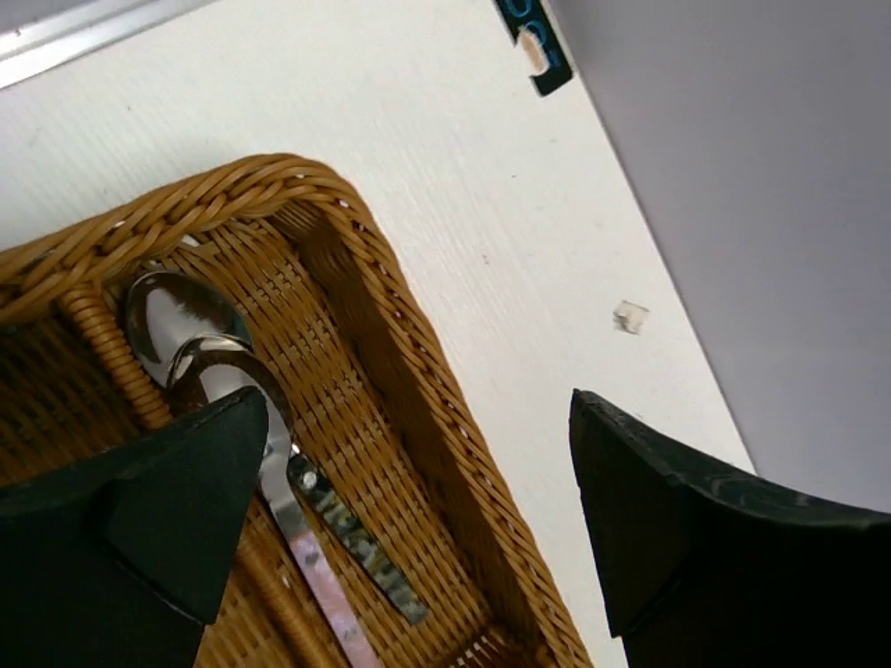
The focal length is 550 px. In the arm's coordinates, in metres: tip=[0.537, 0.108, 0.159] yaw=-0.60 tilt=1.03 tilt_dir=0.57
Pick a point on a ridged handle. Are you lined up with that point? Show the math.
Ridged handle: pixel (308, 479)
Going straight down, the gripper lands at: (287, 381)
Error right in the image: about 0.008 m
Error up in the image: about -0.043 m
Image right, in the arm's axes = (cos(yaw), sin(yaw)) = (cos(-0.60), sin(-0.60)) = (0.825, -0.565)
Image up, in the arm's axes = (-sin(yaw), cos(yaw)) = (0.565, 0.825)
Move = error right * image right + error up * image up = 0.008 * (0.825, -0.565) + (-0.043) * (0.565, 0.825) = (-0.018, -0.040) m
Target = tip + move = (0.537, 0.108) + (-0.018, -0.040) = (0.519, 0.068) m
Distance to move = sqrt((-0.018)^2 + (-0.040)^2) = 0.044 m
Lined up (within 0.02 m)? 0.044 >= 0.02, so no
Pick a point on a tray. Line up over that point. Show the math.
Tray: pixel (273, 228)
Going straight down, the gripper lands at: (287, 381)
Error right in the image: about -0.009 m
Error up in the image: about 0.066 m
Image right, in the arm's axes = (cos(yaw), sin(yaw)) = (cos(-0.60), sin(-0.60)) = (0.825, -0.565)
Image up, in the arm's axes = (-sin(yaw), cos(yaw)) = (0.565, 0.825)
Move = error right * image right + error up * image up = -0.009 * (0.825, -0.565) + 0.066 * (0.565, 0.825) = (0.030, 0.060) m
Target = tip + move = (0.537, 0.108) + (0.030, 0.060) = (0.567, 0.168) m
Distance to move = sqrt(0.030^2 + 0.060^2) = 0.067 m
Lined up to begin with (within 0.02 m)? 0.067 >= 0.02, so no
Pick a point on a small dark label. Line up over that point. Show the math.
Small dark label: pixel (539, 27)
Going straight down, the gripper lands at: (287, 381)
Error right in the image: about 0.147 m
Error up in the image: about 0.206 m
Image right, in the arm's axes = (cos(yaw), sin(yaw)) = (cos(-0.60), sin(-0.60)) = (0.825, -0.565)
Image up, in the arm's axes = (-sin(yaw), cos(yaw)) = (0.565, 0.825)
Move = error right * image right + error up * image up = 0.147 * (0.825, -0.565) + 0.206 * (0.565, 0.825) = (0.238, 0.087) m
Target = tip + move = (0.537, 0.108) + (0.238, 0.087) = (0.775, 0.195) m
Distance to move = sqrt(0.238^2 + 0.087^2) = 0.253 m
Lined up to begin with (within 0.02 m)? 0.253 >= 0.02, so no
